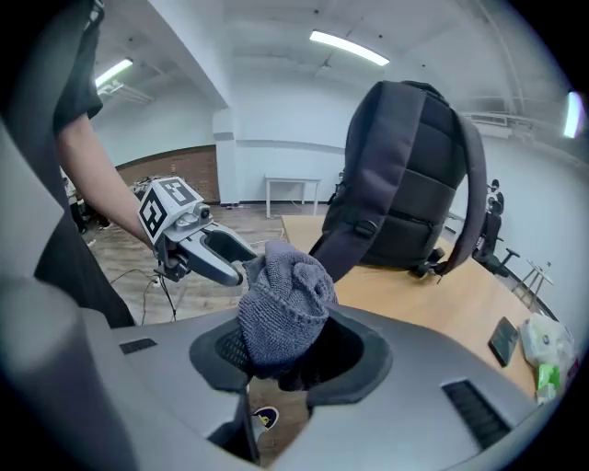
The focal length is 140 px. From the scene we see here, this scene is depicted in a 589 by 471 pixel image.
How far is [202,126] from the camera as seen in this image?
2229 millimetres

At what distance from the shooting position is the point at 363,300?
245mm

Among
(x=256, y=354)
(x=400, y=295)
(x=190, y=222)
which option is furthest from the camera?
(x=400, y=295)

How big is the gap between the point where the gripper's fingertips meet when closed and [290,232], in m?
0.384

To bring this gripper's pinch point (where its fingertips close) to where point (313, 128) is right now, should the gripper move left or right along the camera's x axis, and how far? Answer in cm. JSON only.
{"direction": "right", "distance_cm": 50.0}

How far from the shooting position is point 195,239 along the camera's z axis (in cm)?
17.7

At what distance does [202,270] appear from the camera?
166 mm

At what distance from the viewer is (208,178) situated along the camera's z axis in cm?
286.0

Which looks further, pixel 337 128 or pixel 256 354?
pixel 337 128

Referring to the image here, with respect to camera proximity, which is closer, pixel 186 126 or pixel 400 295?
pixel 400 295

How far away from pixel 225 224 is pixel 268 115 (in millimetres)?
2410

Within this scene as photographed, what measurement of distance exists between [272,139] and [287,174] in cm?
85.1

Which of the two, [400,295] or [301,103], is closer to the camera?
[400,295]

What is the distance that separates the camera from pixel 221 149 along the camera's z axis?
2.511 metres

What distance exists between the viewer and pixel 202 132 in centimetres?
229.0

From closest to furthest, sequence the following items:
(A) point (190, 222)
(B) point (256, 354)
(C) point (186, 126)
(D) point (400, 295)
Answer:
(B) point (256, 354) < (A) point (190, 222) < (D) point (400, 295) < (C) point (186, 126)

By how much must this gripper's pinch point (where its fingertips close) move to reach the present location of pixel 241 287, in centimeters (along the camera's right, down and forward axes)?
(-43.0, 42.4, 103.5)

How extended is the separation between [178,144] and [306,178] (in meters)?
2.980

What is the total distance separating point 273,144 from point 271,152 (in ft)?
0.548

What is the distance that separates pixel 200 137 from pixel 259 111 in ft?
4.523

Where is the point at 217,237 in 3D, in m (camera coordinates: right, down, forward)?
(-0.125, 0.008, 0.220)

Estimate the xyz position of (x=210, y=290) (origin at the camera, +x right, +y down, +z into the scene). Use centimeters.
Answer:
(-70.7, 49.8, 106.8)

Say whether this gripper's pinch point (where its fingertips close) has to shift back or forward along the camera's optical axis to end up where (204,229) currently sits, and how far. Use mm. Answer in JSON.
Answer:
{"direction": "forward", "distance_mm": 98}

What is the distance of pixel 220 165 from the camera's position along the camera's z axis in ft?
8.717

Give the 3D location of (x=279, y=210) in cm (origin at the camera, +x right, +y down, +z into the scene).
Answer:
(-26.4, -50.5, 301.0)

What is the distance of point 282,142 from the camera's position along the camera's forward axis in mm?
2750

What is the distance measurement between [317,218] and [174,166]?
12.302ft
